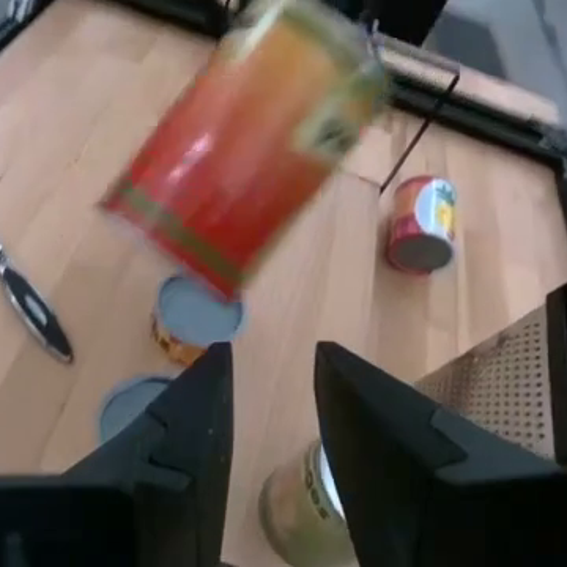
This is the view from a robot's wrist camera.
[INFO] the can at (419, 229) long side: 4 inches
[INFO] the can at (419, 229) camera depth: 19 inches
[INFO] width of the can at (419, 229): 2 inches
